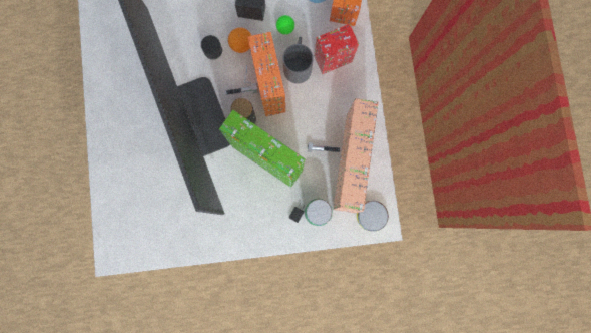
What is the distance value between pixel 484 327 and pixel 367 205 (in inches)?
45.50

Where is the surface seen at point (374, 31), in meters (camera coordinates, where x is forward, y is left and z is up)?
(2.346, -0.363, 0.623)

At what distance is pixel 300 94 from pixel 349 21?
25.6 centimetres

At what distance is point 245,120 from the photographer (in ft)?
3.834

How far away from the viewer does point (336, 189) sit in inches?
56.41

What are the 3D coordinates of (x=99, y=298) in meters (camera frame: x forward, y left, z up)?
(2.200, 0.846, -0.568)

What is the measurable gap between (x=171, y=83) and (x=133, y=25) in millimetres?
252

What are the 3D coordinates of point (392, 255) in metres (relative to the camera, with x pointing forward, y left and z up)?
(2.233, -0.419, -0.384)

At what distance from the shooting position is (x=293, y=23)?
145.6cm

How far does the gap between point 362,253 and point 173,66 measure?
1.196 metres

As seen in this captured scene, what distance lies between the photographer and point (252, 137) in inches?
45.84

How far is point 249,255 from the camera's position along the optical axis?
1.421 m

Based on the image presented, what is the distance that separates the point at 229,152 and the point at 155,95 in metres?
0.516

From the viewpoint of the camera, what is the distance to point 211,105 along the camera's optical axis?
145.8 centimetres

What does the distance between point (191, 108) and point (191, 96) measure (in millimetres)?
36

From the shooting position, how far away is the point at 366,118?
1.270 metres

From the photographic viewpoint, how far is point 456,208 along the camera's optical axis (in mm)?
1977

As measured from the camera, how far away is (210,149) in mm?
1444
